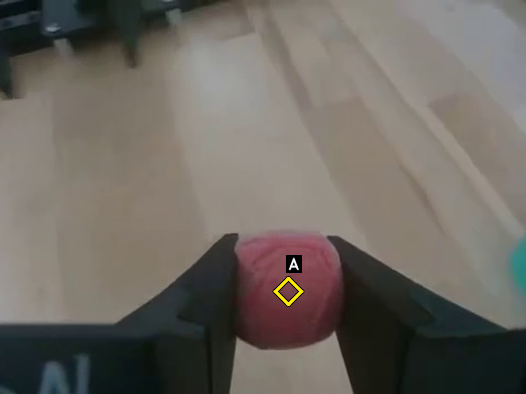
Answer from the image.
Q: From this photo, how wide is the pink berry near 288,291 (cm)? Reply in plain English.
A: Roughly 2.5 cm.
